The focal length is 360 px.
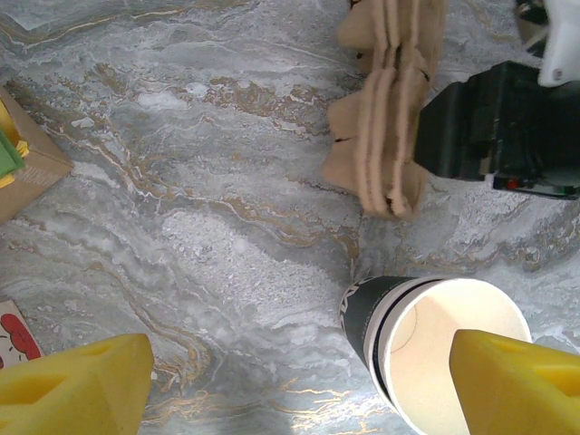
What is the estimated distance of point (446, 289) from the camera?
0.628 ft

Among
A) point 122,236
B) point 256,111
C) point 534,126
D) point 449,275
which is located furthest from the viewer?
point 449,275

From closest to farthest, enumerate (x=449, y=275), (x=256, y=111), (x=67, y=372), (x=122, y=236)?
(x=67, y=372) → (x=122, y=236) → (x=256, y=111) → (x=449, y=275)

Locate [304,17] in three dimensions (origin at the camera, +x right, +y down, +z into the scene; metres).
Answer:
(0.009, -0.180, 0.317)

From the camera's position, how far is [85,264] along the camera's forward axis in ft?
0.908

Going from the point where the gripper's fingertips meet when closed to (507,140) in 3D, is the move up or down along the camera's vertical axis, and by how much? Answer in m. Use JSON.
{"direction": "up", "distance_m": 0.077}

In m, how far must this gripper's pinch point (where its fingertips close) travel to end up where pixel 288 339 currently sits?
0.218

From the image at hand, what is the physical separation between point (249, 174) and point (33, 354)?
0.686 ft

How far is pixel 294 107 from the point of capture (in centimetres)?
31.1

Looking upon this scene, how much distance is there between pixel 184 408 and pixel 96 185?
0.630 ft

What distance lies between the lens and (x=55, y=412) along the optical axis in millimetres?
58

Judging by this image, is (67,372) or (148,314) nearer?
(67,372)

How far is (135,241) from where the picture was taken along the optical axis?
11.17 inches

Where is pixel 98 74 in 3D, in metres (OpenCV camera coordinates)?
(-0.159, -0.116, 0.285)

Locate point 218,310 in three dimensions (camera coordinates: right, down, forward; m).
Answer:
(-0.062, 0.076, 0.292)

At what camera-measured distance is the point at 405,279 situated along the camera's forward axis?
0.749 feet

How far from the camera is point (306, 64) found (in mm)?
315

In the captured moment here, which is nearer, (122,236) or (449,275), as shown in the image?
(122,236)

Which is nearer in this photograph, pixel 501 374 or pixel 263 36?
pixel 501 374

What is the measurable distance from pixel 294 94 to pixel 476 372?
10.83 inches

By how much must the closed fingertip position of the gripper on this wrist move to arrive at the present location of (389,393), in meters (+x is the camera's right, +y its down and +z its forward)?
(0.050, 0.060, 0.097)

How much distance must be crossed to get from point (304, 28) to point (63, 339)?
0.326 m

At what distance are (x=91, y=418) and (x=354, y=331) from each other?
19.8cm

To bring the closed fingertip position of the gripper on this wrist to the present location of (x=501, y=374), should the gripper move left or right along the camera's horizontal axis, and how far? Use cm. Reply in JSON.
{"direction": "right", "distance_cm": 4.0}

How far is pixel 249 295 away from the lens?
0.297 metres

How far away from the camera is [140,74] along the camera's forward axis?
0.954 ft

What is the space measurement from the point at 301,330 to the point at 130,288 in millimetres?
143
